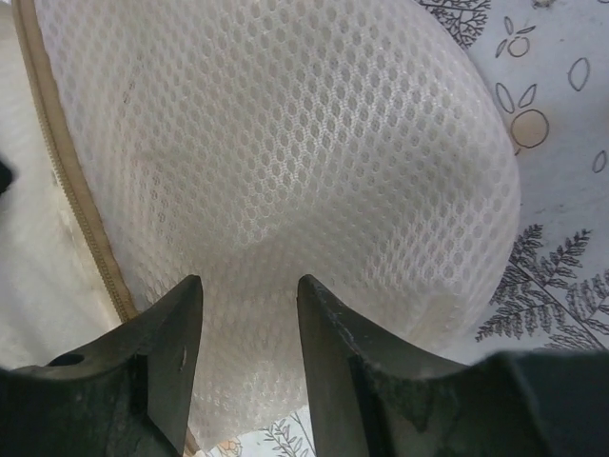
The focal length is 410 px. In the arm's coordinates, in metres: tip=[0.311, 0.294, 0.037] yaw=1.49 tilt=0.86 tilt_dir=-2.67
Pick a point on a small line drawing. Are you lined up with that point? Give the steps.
Small line drawing: at (579, 70)
Where the gripper would land if lowered vertically: (265, 275)
Offset right in the picture ≈ 0.092 m
Offset up in the picture ≈ 0.069 m
Picture right, in the arm's axes = (cos(yaw), sin(yaw)) = (cos(1.49), sin(1.49)) = (0.081, 0.997)
Picture up, in the arm's axes = (-sin(yaw), cos(yaw)) = (-0.997, 0.081)
Move = offset right × picture right + offset up × picture up = 0.092 × (0.081, 0.997) + 0.069 × (-0.997, 0.081) = (-0.061, 0.097) m
New position = tip + move = (0.311, 0.294) + (-0.061, 0.097) = (0.250, 0.391) m
Distance to move = √((-0.061)² + 0.097²) = 0.115 m
Lined up (within 0.02 m)? 0.115 ≥ 0.02, so no
